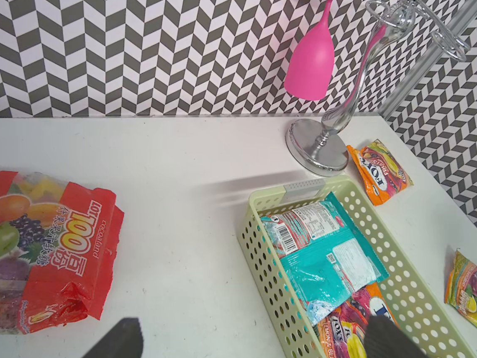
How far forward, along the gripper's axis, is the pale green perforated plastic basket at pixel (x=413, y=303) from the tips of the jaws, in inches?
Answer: Around 8.4 in forward.
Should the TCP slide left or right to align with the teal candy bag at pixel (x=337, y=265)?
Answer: Confirmed: right.
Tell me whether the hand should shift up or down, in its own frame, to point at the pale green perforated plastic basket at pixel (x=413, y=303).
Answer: Shift down.
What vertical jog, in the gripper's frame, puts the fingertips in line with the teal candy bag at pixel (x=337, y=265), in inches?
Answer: You'd move 7.9 in down.
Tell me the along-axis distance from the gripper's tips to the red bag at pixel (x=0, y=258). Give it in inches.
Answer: 5.2 in forward.
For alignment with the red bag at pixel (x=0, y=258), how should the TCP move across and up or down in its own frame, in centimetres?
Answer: Move the gripper 22.0 cm to the left and 10.5 cm down.
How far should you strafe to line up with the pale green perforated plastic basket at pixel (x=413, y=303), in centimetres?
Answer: About 25.4 cm to the right, I think.
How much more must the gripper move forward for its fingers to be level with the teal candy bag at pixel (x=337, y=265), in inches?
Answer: 8.6 in from the fingertips.
